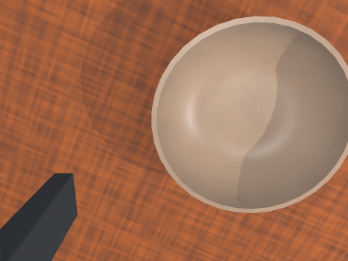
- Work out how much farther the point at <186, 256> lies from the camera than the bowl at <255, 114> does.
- 45 mm
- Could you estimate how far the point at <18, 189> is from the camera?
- 268 mm
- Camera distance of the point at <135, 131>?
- 247 mm
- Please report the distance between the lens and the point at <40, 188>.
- 105 mm
